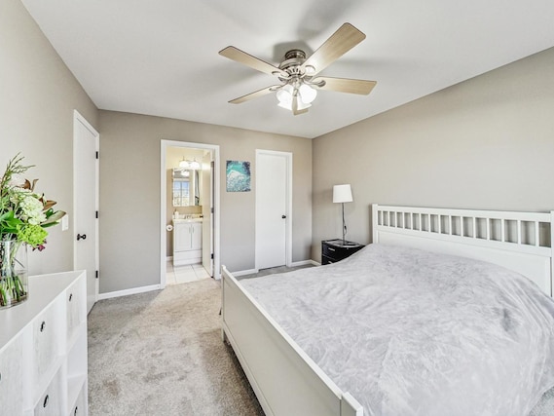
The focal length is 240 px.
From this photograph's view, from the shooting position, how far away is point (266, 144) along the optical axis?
166 inches

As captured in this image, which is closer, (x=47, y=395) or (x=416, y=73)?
(x=47, y=395)

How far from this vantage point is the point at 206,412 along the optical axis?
4.92 feet

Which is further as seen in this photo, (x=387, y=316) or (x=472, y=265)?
(x=472, y=265)

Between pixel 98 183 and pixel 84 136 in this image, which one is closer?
pixel 84 136

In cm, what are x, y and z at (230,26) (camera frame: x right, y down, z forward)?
(-32, -124, 165)

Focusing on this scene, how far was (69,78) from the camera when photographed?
2.14 meters

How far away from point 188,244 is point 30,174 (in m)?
3.45

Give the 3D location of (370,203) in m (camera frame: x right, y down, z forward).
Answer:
(1.33, -0.07, 3.46)

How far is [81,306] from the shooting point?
1377 mm

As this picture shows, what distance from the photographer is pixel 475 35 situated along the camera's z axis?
177 cm

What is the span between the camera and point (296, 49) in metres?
1.87

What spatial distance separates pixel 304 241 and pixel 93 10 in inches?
161

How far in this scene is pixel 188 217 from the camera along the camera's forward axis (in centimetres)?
521

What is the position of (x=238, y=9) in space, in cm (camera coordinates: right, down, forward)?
(-24, -124, 150)

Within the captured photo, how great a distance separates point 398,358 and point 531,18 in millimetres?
2267

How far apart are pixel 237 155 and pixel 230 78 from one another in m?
1.70

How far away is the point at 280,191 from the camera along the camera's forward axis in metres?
4.53

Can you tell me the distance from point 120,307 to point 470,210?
12.9 feet

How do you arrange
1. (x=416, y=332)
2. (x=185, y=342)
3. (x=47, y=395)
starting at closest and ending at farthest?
(x=47, y=395) → (x=416, y=332) → (x=185, y=342)

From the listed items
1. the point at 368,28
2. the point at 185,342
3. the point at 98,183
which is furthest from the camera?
the point at 98,183

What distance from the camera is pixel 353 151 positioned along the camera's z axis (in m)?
3.75

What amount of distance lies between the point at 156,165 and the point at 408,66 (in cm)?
318
